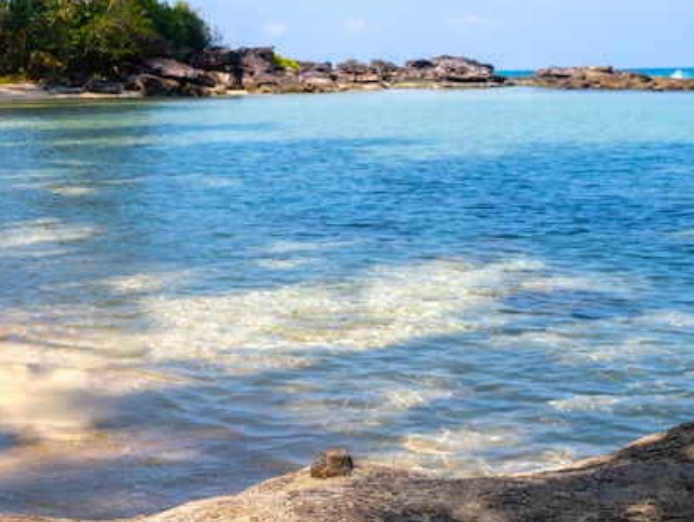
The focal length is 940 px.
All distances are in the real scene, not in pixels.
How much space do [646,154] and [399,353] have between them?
20.2 meters

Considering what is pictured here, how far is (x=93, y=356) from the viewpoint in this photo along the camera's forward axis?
6955 millimetres

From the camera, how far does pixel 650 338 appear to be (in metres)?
7.88

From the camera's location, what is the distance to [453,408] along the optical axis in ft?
20.1

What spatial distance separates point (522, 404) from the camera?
20.4 ft

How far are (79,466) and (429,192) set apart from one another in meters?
13.4

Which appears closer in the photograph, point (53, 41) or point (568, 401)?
point (568, 401)

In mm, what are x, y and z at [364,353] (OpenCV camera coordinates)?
(136, 705, 7201)

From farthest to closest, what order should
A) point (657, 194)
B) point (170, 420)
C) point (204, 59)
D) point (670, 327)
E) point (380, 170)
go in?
point (204, 59) → point (380, 170) → point (657, 194) → point (670, 327) → point (170, 420)

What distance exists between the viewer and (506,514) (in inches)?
91.1

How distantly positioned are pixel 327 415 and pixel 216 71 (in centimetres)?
5834

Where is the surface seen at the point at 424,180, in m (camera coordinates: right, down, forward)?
(1.62, -1.68, 19.87)

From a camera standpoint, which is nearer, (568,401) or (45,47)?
(568,401)

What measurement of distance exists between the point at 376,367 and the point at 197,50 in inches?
2376

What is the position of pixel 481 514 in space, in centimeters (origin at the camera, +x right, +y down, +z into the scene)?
(33, 62, 231)

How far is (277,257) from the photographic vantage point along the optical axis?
11.4 m

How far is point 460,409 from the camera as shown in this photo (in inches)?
240

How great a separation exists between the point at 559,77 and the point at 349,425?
259 ft

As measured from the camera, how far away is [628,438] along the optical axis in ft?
18.6

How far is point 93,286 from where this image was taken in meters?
9.31

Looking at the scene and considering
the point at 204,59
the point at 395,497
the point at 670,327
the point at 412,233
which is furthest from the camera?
the point at 204,59

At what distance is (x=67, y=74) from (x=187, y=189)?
38.2m

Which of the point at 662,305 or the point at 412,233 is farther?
the point at 412,233
